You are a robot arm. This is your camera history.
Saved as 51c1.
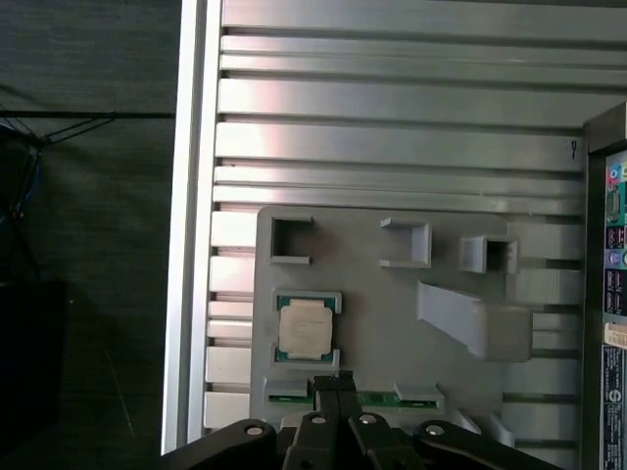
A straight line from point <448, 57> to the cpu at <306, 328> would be 27.2 cm long.
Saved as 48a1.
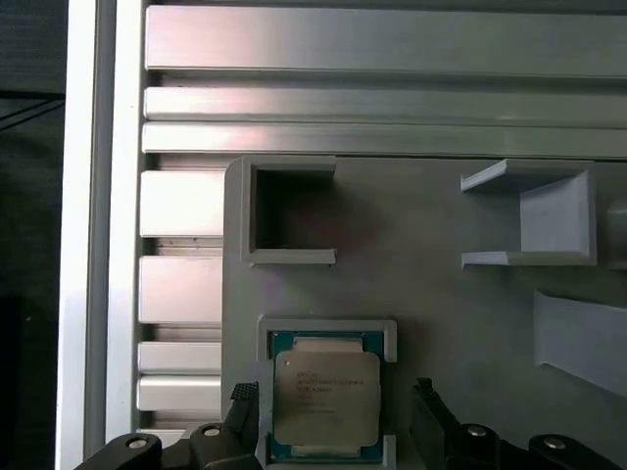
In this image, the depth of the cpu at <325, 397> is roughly 15.6 cm.
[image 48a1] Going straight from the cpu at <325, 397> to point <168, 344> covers 7.7 cm.
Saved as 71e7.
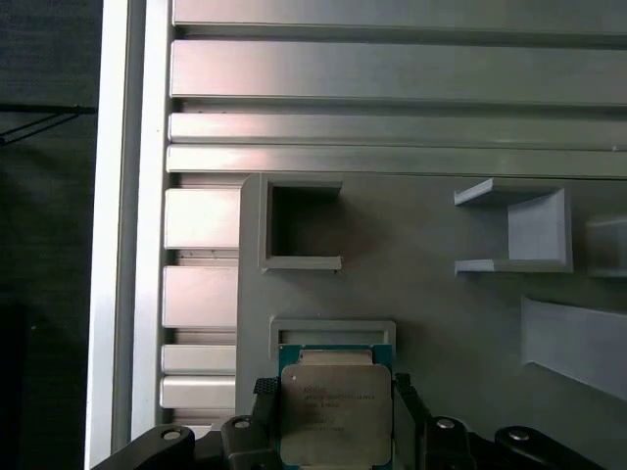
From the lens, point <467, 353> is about 19.1 cm away.
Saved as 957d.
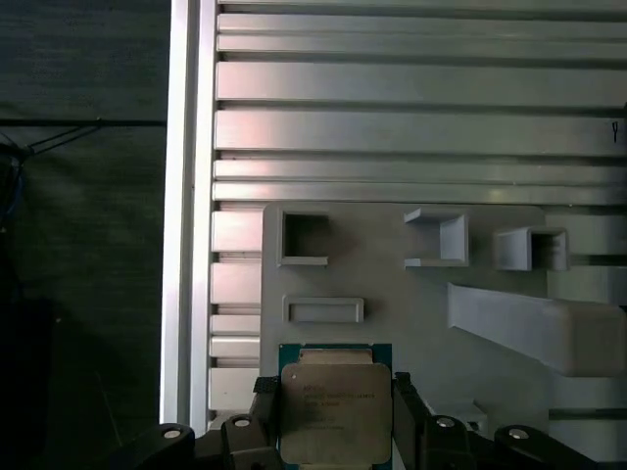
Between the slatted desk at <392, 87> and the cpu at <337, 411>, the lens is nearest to the cpu.
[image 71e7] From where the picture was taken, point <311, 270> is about 19.2 cm away.
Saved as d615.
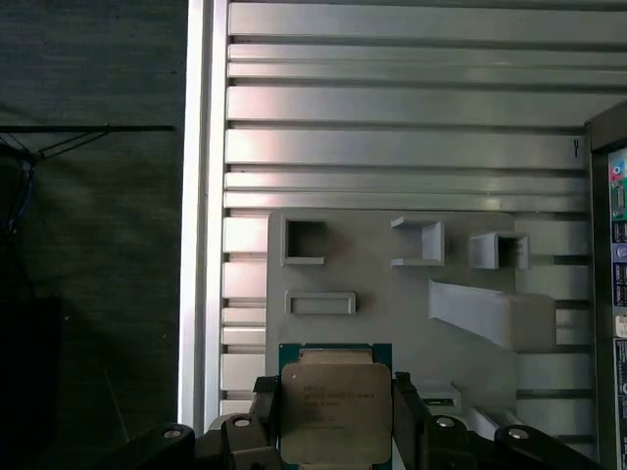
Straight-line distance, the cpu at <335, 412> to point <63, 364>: 129.3 cm.
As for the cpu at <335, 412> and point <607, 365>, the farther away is point <607, 365>.
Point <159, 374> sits 115.7 cm from the camera.
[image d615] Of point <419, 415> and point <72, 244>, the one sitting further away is point <72, 244>.
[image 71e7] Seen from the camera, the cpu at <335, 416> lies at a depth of 14.6 cm.
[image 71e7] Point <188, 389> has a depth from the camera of 19.5 cm.
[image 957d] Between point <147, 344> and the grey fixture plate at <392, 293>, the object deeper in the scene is point <147, 344>.
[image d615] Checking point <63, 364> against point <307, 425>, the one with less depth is point <307, 425>.
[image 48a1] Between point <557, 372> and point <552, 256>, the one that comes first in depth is point <552, 256>.
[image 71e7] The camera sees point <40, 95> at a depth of 107.8 cm.
